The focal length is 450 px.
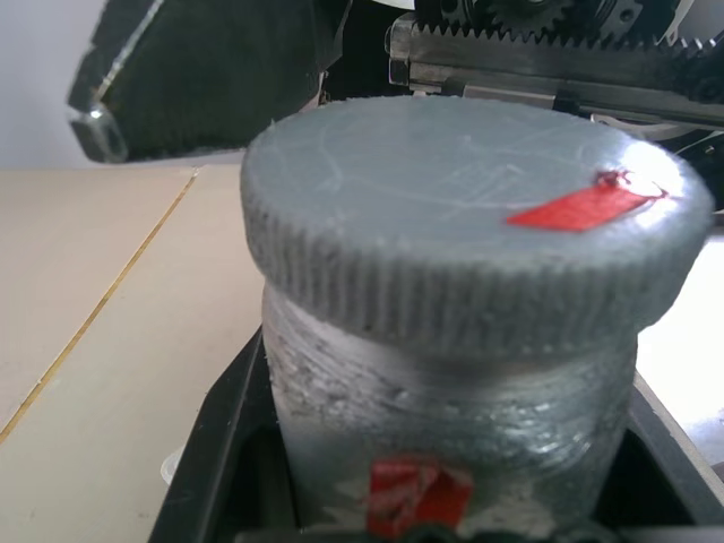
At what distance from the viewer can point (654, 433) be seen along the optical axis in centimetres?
6.2

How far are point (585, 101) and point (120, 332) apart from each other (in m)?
0.337

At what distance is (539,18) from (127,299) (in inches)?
14.27

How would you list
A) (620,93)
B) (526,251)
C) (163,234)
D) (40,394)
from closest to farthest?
(526,251)
(620,93)
(40,394)
(163,234)

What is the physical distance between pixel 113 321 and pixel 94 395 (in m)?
0.075

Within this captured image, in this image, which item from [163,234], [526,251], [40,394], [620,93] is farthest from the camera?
[163,234]

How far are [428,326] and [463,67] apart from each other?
61 millimetres

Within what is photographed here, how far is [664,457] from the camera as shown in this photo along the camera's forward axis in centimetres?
5.9

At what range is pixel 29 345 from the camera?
31.5cm

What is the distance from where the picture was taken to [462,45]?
0.285 feet

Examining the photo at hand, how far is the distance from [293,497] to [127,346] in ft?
0.977

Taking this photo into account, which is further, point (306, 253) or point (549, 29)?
point (549, 29)

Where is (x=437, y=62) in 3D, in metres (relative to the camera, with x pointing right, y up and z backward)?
(0.015, 0.043, -0.090)

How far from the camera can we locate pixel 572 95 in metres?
0.086

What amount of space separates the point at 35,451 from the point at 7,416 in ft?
0.131

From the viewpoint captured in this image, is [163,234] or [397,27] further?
[163,234]

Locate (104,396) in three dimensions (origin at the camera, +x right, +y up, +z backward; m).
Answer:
(-0.162, -0.078, -0.275)

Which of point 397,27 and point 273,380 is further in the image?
point 397,27

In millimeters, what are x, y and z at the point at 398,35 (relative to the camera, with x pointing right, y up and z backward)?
(7, 48, -90)

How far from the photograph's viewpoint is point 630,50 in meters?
0.080

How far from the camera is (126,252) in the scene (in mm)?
420

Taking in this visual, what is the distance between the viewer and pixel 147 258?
0.412m

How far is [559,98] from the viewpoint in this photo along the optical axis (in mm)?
87
